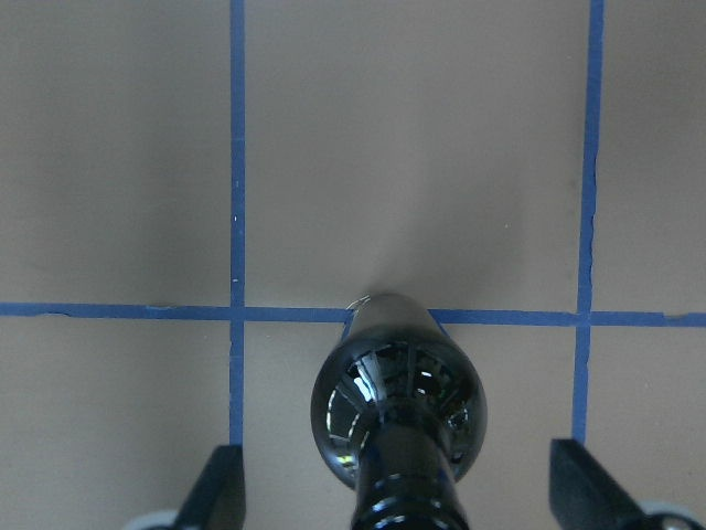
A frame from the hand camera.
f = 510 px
Is point <650, 465> more distant from the camera than 50 cm?
A. No
B. Yes
-> A
How far back from the lens is point <8, 125>?
A. 20 cm
B. 117 cm
C. 36 cm
D. 65 cm
-> C
Depth to point <650, 255>, please.
A. 35 cm
B. 61 cm
C. 107 cm
-> A
What's the depth of point <35, 158> in this frame?
A. 25 cm
B. 36 cm
-> B
